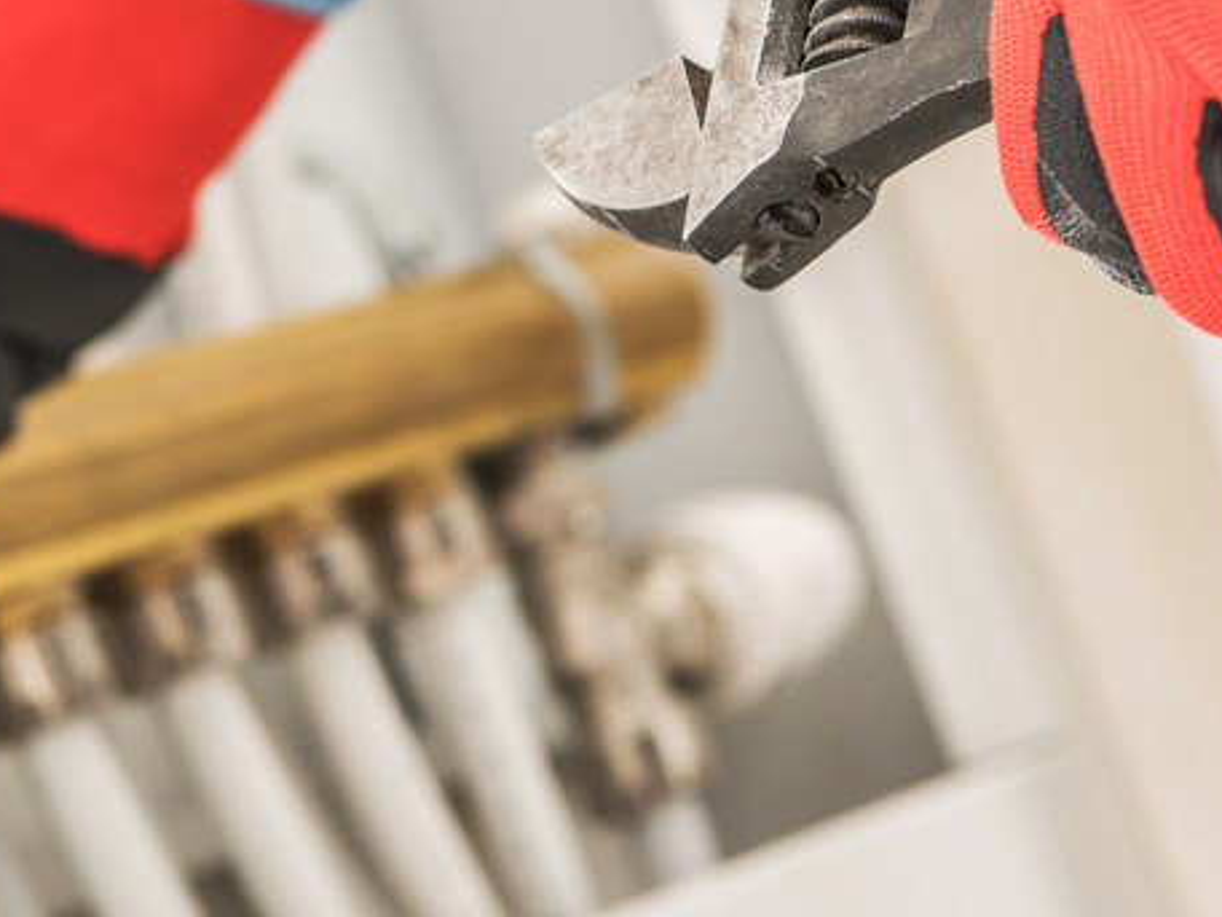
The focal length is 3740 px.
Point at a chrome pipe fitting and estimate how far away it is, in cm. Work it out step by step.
Pixel: (598, 631)
Endpoints: (526, 451), (665, 803)
Size in pixels = sqrt((665 - 526)^2 + (803 - 451)^2) = 378 px
Real size ≈ 9.5 cm
Depth = focal length * real size / size in pixels = 3740 * 9.5 / 378 = 94.0 cm
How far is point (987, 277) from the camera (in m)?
0.947
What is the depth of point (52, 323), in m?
0.772
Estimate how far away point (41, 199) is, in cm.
76.2
